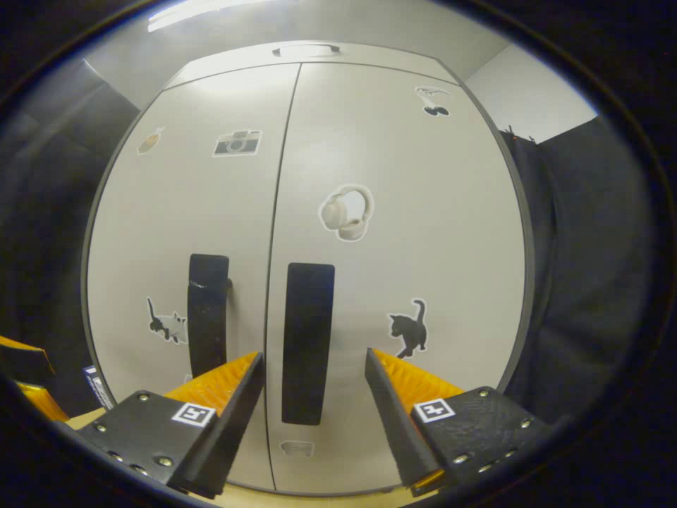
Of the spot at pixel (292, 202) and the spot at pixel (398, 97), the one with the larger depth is the spot at pixel (398, 97).
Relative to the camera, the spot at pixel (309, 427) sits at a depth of 0.154 meters.
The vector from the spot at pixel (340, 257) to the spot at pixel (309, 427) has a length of 0.186 meters.
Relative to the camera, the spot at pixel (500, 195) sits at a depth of 0.191 meters.
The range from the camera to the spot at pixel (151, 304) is 0.158 meters.
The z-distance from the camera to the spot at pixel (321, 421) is 0.155 meters.
